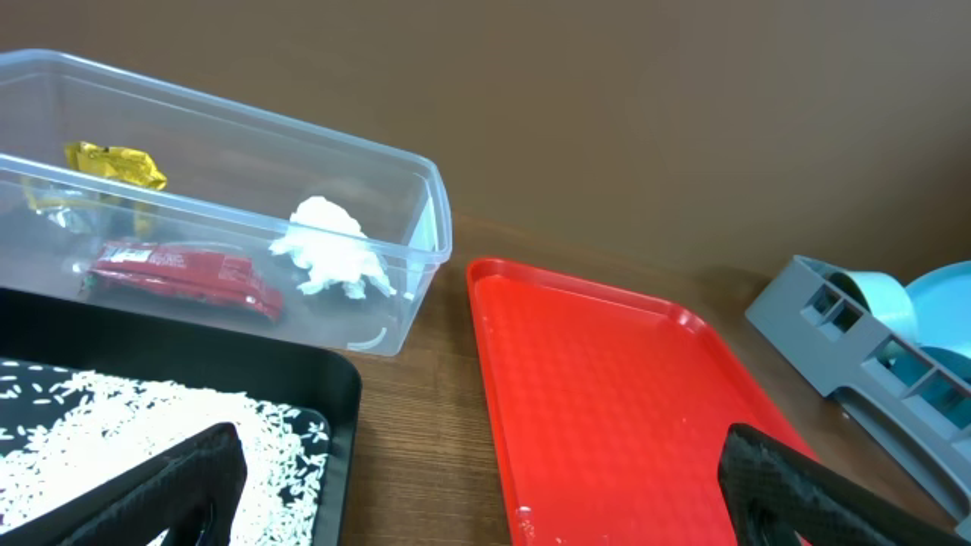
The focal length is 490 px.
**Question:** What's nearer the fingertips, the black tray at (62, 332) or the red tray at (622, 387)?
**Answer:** The black tray

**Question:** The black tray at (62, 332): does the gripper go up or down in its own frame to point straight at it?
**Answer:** Down

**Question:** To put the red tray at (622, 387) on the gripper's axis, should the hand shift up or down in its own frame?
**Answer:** Down

